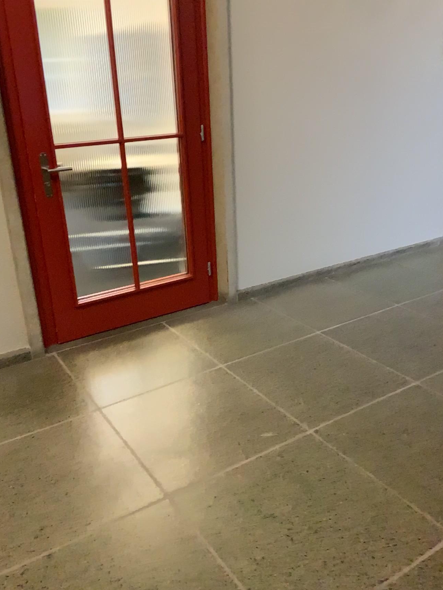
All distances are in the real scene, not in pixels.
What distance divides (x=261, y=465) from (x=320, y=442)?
0.28 m

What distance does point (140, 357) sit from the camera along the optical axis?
2.96 metres

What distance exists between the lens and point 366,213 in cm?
417

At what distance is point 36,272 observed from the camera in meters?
2.95

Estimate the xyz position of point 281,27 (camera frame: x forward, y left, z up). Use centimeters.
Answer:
(330, -37, 163)

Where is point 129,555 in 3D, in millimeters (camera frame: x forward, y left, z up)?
(1738, 286, -814)

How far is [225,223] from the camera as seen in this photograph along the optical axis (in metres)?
3.46

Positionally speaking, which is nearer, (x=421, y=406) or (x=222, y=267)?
(x=421, y=406)

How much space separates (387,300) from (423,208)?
1331 millimetres

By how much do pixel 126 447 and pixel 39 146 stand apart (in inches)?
61.8

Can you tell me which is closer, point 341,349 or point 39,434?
point 39,434

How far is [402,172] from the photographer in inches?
167

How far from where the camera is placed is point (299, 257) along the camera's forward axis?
3.92 metres

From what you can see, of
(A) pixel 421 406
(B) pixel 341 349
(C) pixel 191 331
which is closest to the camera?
(A) pixel 421 406

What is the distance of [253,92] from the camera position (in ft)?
10.9

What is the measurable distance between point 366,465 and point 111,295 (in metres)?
1.83

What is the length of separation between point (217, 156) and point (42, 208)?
3.58ft

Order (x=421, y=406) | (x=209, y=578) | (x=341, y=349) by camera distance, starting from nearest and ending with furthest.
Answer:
(x=209, y=578) → (x=421, y=406) → (x=341, y=349)

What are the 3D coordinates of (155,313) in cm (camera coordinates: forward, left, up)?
(344, 41, -12)

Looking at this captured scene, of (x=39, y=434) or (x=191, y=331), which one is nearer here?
(x=39, y=434)

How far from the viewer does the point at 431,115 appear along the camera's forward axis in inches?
167

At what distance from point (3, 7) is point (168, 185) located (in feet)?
7.38

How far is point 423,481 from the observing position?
2.00 metres
